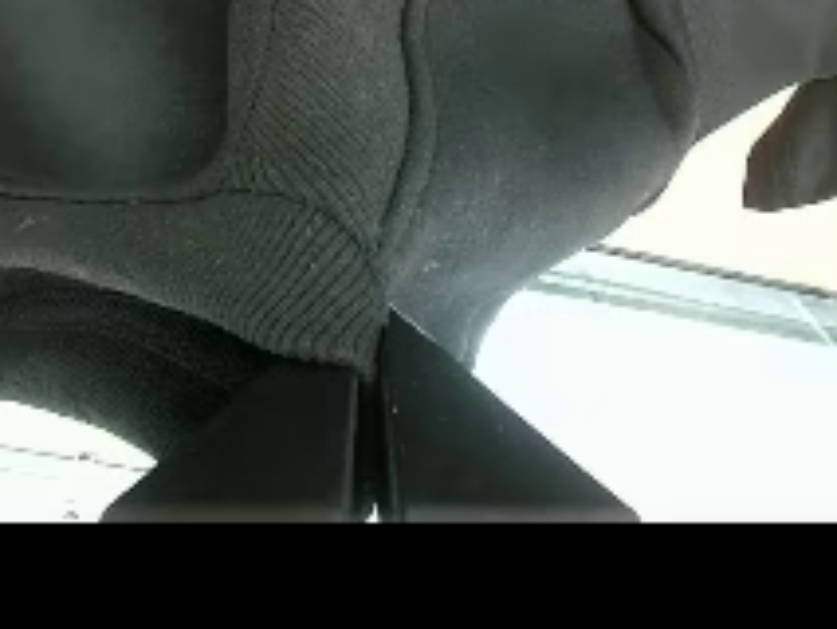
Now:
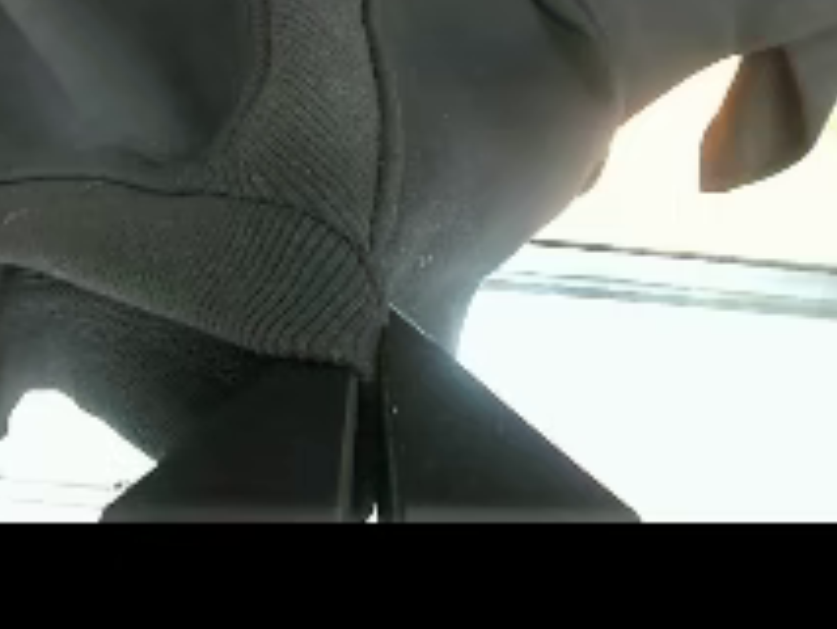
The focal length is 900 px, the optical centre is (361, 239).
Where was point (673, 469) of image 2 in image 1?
[656, 481]
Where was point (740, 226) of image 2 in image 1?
[765, 245]
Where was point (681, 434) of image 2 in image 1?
[670, 447]
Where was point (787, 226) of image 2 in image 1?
[810, 250]
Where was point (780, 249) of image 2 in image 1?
[798, 273]
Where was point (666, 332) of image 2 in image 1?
[672, 344]
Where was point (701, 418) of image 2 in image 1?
[691, 433]
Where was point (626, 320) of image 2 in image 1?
[635, 328]
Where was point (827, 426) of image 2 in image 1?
[810, 451]
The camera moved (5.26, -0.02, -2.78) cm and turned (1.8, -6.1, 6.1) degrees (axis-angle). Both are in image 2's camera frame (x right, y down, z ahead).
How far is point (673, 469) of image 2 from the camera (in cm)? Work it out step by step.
Match in image 1: (656, 481)
Lens distortion: small
Without the rotation = (656, 481) rotated by (-1.8, 6.1, -6.1) degrees = (797, 483)
Parallax in x = 797 - 673 = 124 px
Pixels from centre = 797 - 361 = 436 px
Depth = (focal length * move right - pixels from centre * move ahead) / parallax = (900 * 5.26 - 436 * (-2.78)) / 124 = (4734 - (-1212.08)) / 124 = 5946.08 / 124 = 48.0 cm
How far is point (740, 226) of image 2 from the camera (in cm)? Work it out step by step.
Match in image 1: (765, 245)
Lens distortion: small
Without the rotation = (765, 245) rotated by (-1.8, 6.1, -6.1) degrees = (886, 224)
Parallax in x = 886 - 740 = 146 px
Pixels from centre = 886 - 361 = 525 px
Depth = (focal length * move right - pixels from centre * move ahead) / parallax = (900 * 5.26 - 525 * (-2.78)) / 146 = (4734 - (-1459.5)) / 146 = 6193.5 / 146 = 42.4 cm
